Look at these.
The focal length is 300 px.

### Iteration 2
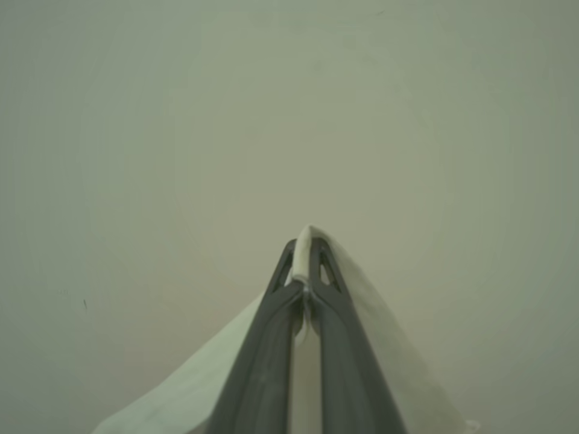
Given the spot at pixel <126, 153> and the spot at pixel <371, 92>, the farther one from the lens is the spot at pixel <126, 153>.

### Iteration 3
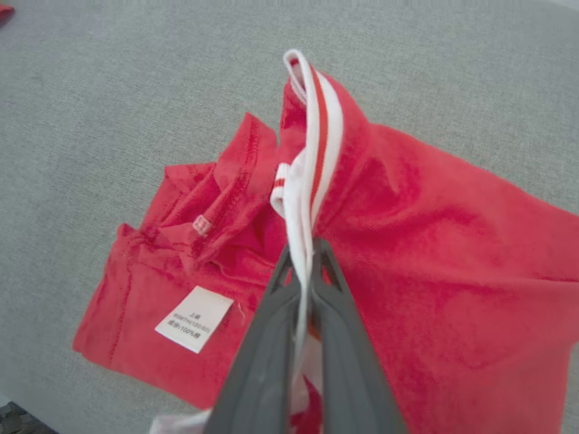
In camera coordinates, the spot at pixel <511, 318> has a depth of 14.6 cm.
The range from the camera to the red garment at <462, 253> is 15.9 cm.
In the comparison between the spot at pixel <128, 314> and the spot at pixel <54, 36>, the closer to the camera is the spot at pixel <128, 314>.

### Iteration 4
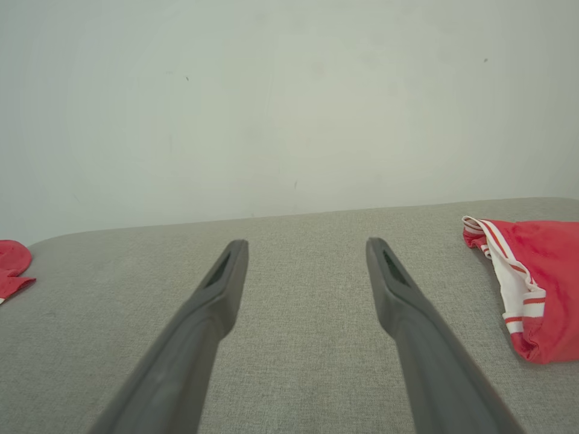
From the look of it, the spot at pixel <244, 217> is 74.4 cm from the camera.

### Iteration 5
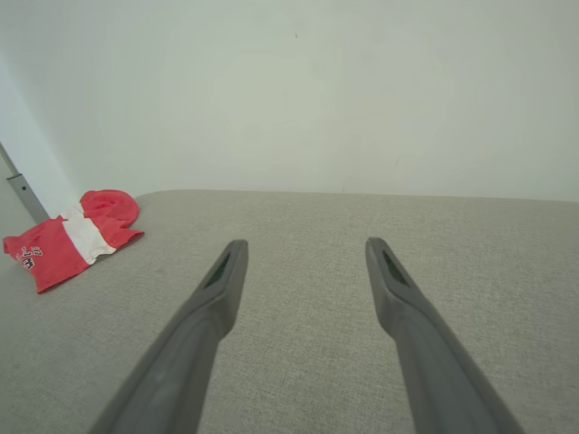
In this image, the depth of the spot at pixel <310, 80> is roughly 60.1 cm.

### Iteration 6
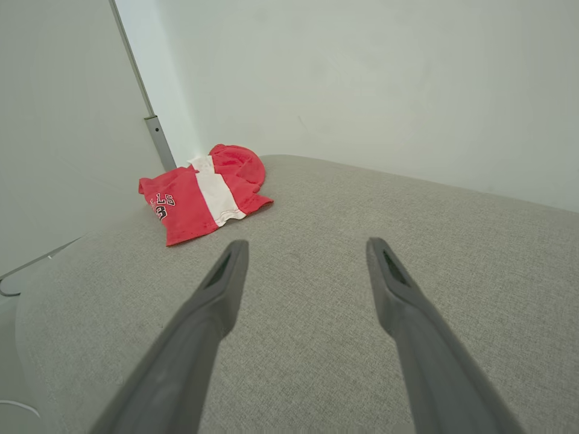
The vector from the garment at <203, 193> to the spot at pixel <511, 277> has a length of 37.1 cm.
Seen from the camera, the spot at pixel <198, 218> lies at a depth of 38.3 cm.
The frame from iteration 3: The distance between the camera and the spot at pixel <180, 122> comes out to 23.1 cm.
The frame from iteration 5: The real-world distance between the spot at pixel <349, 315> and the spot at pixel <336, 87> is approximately 47.9 cm.
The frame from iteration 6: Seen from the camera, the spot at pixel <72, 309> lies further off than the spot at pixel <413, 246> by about 5.4 cm.
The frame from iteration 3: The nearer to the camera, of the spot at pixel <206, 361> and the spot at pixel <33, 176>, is the spot at pixel <206, 361>.
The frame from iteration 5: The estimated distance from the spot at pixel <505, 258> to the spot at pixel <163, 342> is 30.9 cm.
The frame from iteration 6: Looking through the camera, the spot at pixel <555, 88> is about 40.2 cm away.
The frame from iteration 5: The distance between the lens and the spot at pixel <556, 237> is 27.9 cm.
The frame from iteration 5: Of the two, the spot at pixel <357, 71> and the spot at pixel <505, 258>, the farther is the spot at pixel <357, 71>.
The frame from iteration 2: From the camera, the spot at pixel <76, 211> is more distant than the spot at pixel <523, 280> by 16.7 cm.
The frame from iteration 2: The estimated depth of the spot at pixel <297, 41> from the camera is 37.4 cm.
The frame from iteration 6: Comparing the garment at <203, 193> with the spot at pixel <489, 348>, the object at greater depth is the garment at <203, 193>.
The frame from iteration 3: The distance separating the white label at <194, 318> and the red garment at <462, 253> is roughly 15.4 cm.
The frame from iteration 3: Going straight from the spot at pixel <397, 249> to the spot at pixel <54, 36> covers 35.4 cm.
